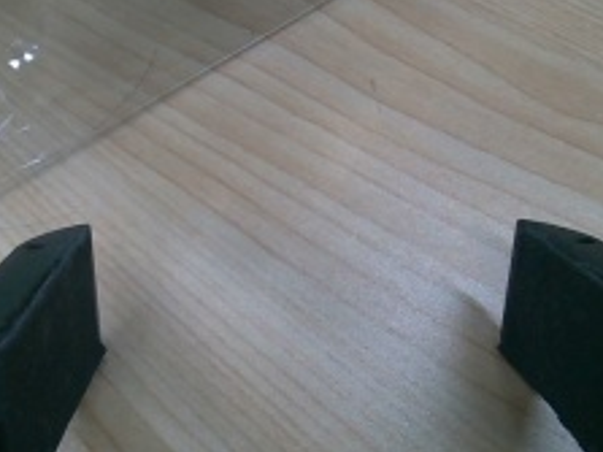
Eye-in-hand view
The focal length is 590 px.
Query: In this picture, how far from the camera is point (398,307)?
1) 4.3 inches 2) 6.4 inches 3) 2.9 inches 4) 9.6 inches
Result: 1
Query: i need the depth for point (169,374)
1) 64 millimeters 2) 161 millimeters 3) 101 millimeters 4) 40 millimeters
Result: 3
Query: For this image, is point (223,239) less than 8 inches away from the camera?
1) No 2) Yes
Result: 2
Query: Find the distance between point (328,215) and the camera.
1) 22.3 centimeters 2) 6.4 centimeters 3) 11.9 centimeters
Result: 3
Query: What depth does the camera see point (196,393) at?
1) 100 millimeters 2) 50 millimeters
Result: 1
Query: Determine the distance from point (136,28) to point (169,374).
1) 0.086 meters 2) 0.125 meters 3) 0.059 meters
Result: 1
